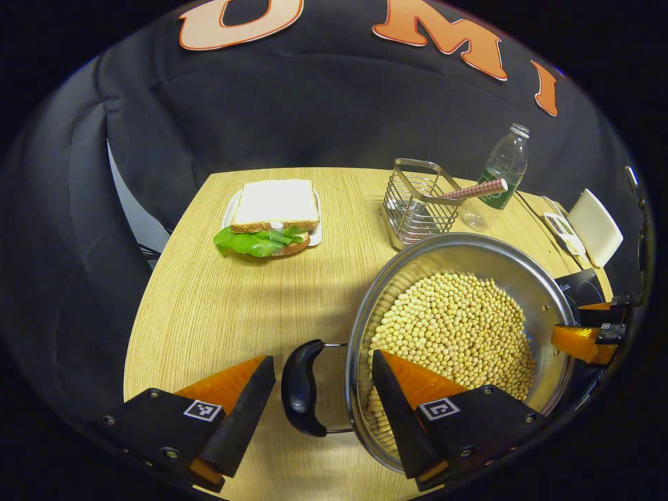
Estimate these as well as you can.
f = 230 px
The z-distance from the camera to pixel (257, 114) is 35.2 cm.
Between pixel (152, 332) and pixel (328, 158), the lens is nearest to pixel (152, 332).
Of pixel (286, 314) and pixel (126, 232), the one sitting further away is pixel (126, 232).
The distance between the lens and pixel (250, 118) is 35.9 cm.
